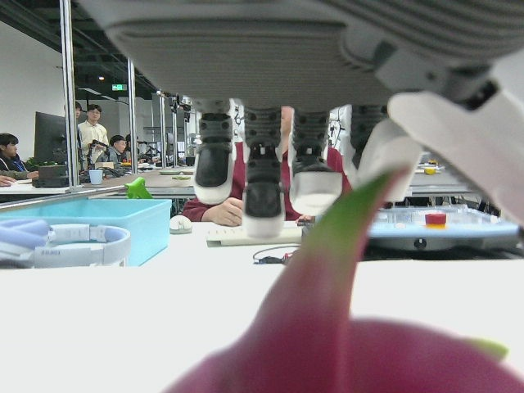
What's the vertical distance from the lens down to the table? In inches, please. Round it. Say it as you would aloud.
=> Five inches.
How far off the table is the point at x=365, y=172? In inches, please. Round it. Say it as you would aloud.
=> Five inches.
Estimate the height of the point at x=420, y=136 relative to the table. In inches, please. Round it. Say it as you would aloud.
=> Five inches.
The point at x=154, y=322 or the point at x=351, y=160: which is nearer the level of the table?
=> The point at x=154, y=322.
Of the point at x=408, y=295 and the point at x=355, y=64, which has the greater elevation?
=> The point at x=355, y=64.
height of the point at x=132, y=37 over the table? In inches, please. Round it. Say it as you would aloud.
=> Six inches.
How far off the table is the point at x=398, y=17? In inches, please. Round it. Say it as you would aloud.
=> Six inches.
